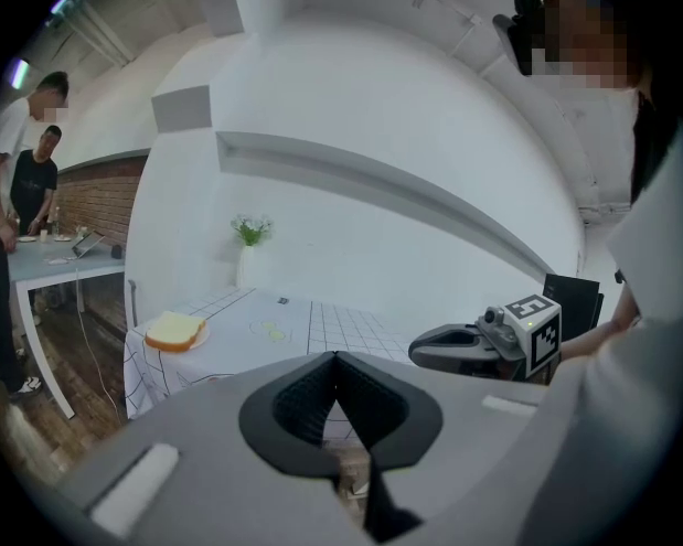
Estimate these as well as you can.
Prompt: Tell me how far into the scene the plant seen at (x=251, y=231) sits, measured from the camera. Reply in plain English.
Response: 66.3 centimeters.

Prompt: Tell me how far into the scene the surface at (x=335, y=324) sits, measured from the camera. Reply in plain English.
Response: 61.5 centimeters.

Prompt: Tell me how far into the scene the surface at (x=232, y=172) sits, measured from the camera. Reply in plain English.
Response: 70.2 centimeters.

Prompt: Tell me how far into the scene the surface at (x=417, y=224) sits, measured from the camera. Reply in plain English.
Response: 87.4 centimeters.

